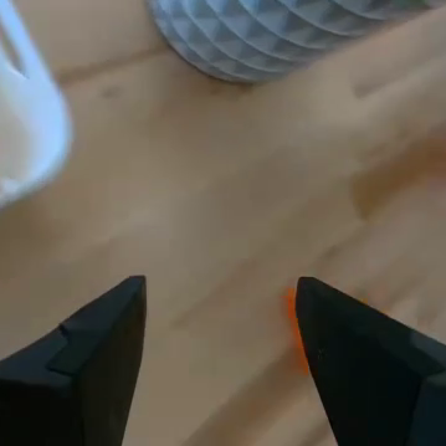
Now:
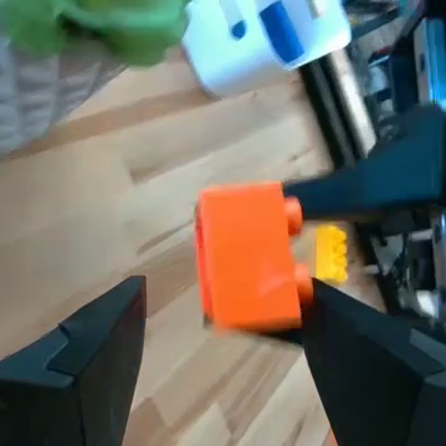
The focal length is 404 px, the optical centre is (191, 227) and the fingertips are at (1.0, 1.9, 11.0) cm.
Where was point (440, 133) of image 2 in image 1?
out of view
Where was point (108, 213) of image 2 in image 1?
[338, 127]
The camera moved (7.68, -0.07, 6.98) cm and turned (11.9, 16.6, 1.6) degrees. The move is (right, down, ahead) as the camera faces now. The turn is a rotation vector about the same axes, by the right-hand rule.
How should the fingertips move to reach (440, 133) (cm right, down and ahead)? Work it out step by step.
Same point in image 1: out of view, so can't triangulate
Estimated depth: about 12.3 cm
Right of the camera = (x - centre x) * depth / focal length = (440 - 191) * 12.3 / 404 = 7.6 cm
Down from the camera = (y - centre y) * depth / focal length = (133 - 227) * 12.3 / 404 = -2.9 cm
Offset = (right, down, depth) - fingertips = (7.6, -2.9, 12.3) - (1.0, 1.9, 11.0) = (6.6, -4.8, 1.3) cm
Is that point where the fingertips would close? no
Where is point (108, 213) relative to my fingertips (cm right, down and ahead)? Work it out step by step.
Same point in image 1: (338, 127)
Lens distortion: small
Without the rotation = (338, 127) rotated by (-11.9, -16.6, -1.6) degrees = (211, 214)
Parallax in x = 211 - 108 = 103 px
Pixels from centre = 211 - 191 = 20 px
Depth = (focal length * move right - pixels from centre * move ahead) / parallax = (404 * 7.68 - 20 * 6.98) / 103 = (3102.72 - 139.6) / 103 = 2963.12 / 103 = 28.8 cm
Right of the camera = (x - centre x) * depth / focal length = (108 - 191) * 28.8 / 404 = -5.9 cm
Down from the camera = (y - centre y) * depth / focal length = (213 - 227) * 28.8 / 404 = -1.0 cm
Offset = (right, down, depth) - fingertips = (-5.9, -1.0, 28.8) - (1.0, 1.9, 11.0) = (-6.9, -2.9, 17.8) cm
Is that point where the fingertips would close? no
